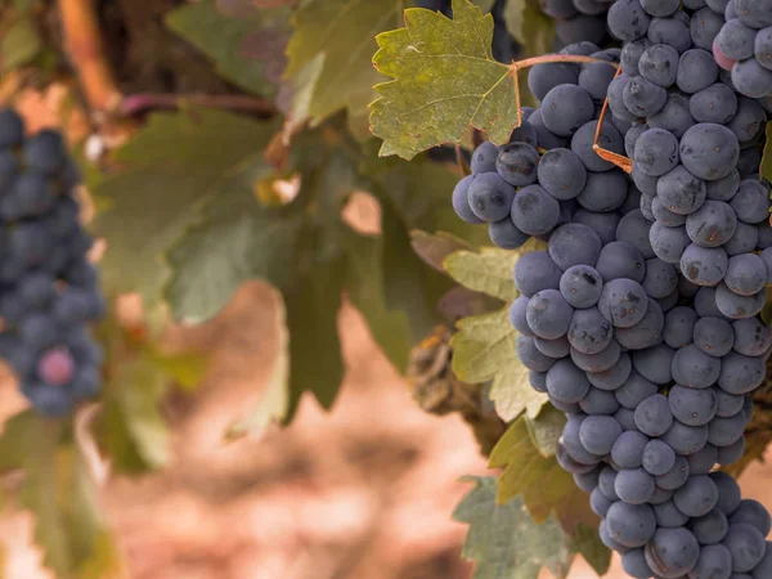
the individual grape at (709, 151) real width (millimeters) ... 14
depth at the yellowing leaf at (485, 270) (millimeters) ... 415
